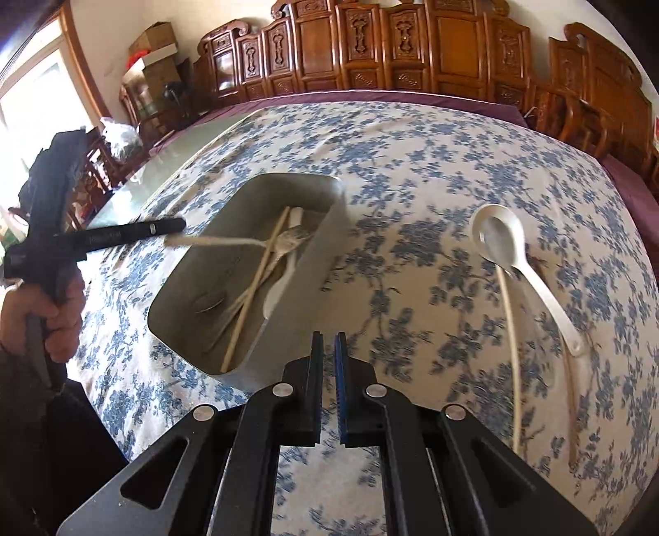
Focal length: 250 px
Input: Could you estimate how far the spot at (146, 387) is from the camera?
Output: 199mm
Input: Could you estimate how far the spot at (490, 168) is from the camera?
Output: 298mm
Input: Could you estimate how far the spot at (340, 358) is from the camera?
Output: 99mm
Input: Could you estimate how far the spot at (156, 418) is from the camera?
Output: 178mm
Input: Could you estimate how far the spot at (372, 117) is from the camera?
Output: 456mm
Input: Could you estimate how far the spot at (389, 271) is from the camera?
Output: 230mm
